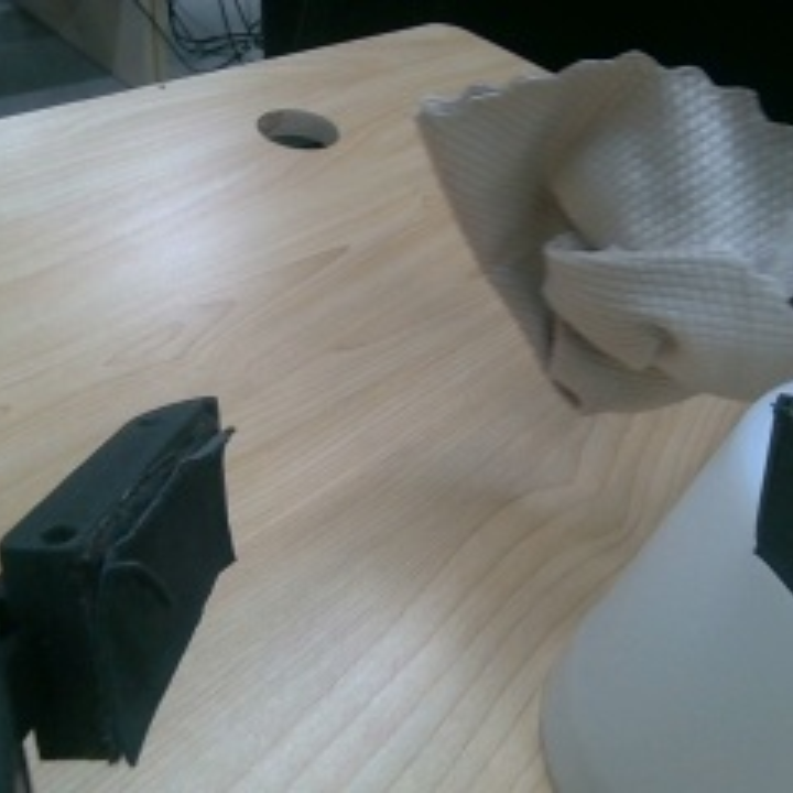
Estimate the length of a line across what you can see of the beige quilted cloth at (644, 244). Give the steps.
Real size ~ 10.3 cm
Edges: (610, 61), (673, 399)
Apparent size = sqrt((673 - 610)**2 + (399 - 61)**2) = 344 px
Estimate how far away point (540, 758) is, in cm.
20.6
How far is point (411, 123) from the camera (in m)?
0.460
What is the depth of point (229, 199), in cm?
36.3
